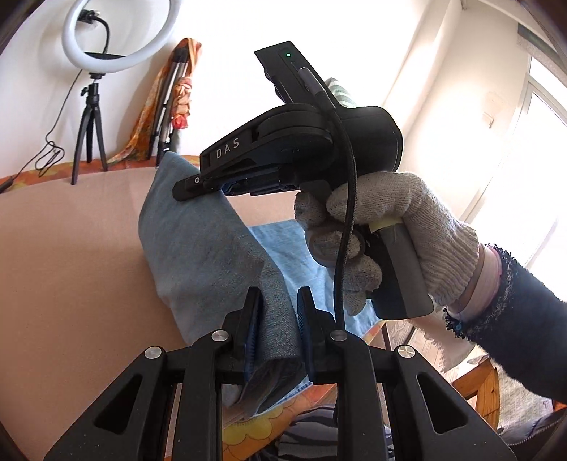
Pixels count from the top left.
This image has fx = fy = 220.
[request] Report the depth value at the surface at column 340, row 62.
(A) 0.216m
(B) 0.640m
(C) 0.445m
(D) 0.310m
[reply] (B)
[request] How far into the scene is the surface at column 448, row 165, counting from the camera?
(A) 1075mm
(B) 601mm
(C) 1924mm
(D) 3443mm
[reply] (A)
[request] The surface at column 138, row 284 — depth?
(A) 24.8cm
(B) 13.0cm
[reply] (A)
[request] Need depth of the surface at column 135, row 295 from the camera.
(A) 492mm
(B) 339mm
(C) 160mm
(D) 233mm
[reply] (D)
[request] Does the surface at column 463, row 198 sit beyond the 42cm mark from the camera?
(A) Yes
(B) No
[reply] (A)
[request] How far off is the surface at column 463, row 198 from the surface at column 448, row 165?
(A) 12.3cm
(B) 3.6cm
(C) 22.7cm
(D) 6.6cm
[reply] (C)
